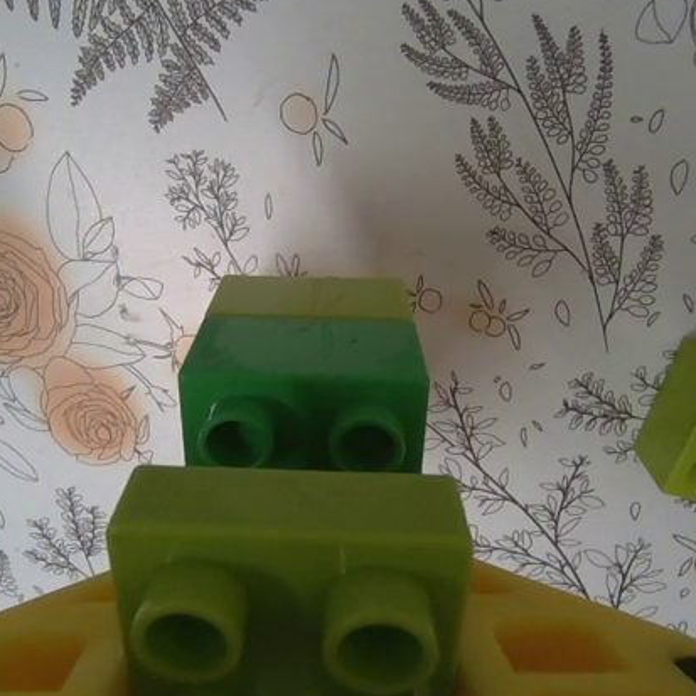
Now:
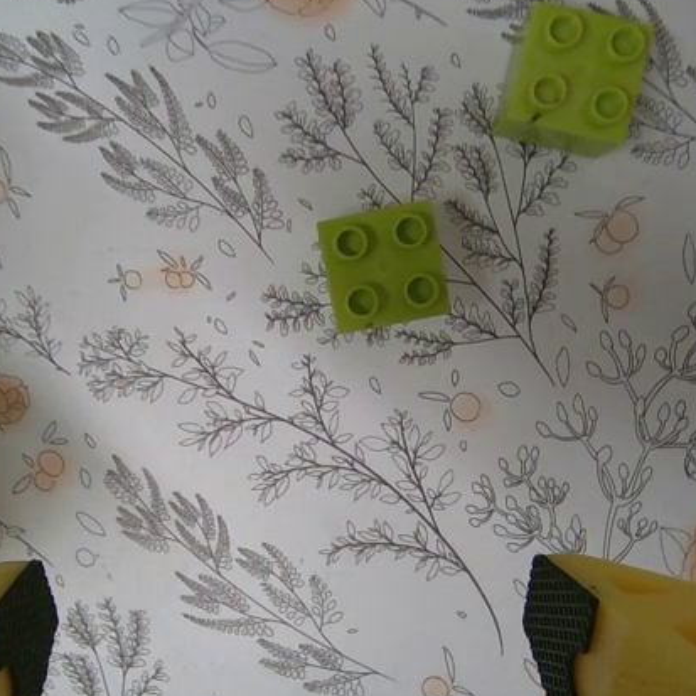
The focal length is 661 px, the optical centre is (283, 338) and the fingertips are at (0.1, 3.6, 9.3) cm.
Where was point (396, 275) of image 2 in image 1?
out of view
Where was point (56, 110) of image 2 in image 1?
[437, 37]
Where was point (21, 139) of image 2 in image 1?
[368, 57]
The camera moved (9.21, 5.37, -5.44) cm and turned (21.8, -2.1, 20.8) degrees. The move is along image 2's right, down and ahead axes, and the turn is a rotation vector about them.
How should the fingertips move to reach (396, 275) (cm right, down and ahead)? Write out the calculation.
Same point in image 1: out of view, so can't triangulate
Depth ≈ 17.9 cm
Right of the camera = (x - centre x) · depth / focal length = (396 - 283) · 17.9 / 661 = 3.1 cm
Down from the camera = (y - centre y) · depth / focal length = (275 - 338) · 17.9 / 661 = -1.7 cm
From the fingertips = (right, down, depth) - fingertips = (3.1, -1.7, 17.9) - (0.1, 3.6, 9.3) = (3.0, -5.3, 8.6) cm
Between the fingers? no
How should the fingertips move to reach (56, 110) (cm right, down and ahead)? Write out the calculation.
Same point in image 1: (437, 37)
Lens distortion: small
Without the rotation = (437, 37) rotated by (-21.8, 2.1, -20.8) degrees = (382, 266)
Disparity in x = 382 - 56 = 326 px
Pixels from centre = 382 - 283 = 99 px
Depth = (focal length · move right - pixels from centre · move ahead) / disparity = (661 · 9.21 - 99 · (-5.44)) / 326 = (6087.81 - (-538.56)) / 326 = 6626.37 / 326 = 20.3 cm
Right of the camera = (x - centre x) · depth / focal length = (56 - 283) · 20.3 / 661 = -7.0 cm
Down from the camera = (y - centre y) · depth / focal length = (110 - 338) · 20.3 / 661 = -7.0 cm
From the fingertips = (right, down, depth) - fingertips = (-7.0, -7.0, 20.3) - (0.1, 3.6, 9.3) = (-7.1, -10.6, 11.0) cm
Between the fingers? no
